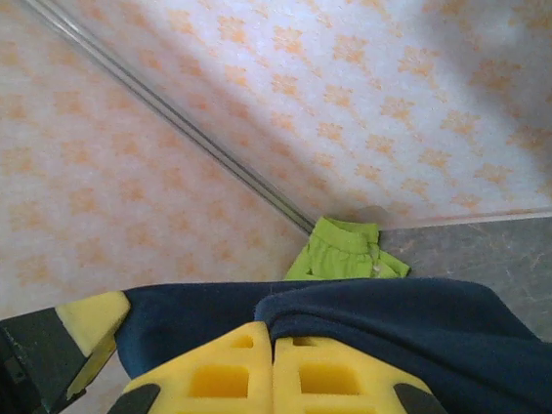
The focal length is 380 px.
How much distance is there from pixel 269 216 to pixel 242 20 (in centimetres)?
51.6

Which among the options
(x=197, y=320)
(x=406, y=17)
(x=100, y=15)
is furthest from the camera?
(x=100, y=15)

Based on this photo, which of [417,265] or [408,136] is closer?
[408,136]

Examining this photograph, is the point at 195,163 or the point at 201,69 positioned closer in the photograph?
the point at 201,69

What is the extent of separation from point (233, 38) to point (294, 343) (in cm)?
59.8

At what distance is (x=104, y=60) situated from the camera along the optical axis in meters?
0.736

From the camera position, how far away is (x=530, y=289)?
0.578 meters

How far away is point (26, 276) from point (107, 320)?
0.516 meters

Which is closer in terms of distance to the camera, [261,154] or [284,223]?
[261,154]

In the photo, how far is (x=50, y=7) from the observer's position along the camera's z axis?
68.8 centimetres

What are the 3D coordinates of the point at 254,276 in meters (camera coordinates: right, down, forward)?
(-0.052, 0.169, 0.931)

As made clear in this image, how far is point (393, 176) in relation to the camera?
0.733 meters

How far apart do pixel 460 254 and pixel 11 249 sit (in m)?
0.779

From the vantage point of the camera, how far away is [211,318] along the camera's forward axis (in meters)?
0.245

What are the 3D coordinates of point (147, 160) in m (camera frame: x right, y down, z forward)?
(-0.269, -0.097, 0.794)

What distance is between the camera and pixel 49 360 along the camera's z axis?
0.721 feet

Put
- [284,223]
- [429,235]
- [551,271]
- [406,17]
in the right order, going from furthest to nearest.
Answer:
1. [284,223]
2. [429,235]
3. [551,271]
4. [406,17]

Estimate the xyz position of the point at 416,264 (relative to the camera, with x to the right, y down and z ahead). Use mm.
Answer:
(276, 112, 750)

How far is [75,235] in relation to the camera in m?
0.694

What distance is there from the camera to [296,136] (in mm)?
749

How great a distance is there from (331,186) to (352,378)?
791 mm

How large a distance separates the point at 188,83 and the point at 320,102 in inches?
10.81

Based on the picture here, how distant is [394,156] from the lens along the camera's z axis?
68.5 centimetres
